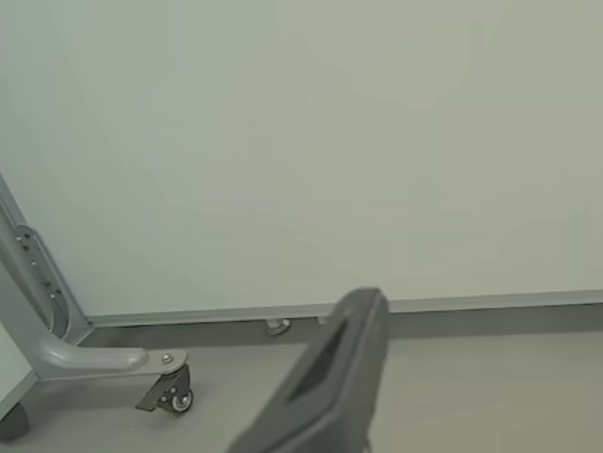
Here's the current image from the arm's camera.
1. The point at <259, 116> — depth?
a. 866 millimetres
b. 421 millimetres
a
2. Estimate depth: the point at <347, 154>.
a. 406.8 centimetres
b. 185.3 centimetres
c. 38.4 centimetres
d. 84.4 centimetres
d
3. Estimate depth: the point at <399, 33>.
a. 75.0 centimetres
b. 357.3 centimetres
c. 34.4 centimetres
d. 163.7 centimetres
a
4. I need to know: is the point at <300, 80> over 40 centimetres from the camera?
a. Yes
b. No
a
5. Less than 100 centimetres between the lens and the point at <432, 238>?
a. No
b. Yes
b
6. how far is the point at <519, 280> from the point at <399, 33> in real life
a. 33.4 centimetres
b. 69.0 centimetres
a
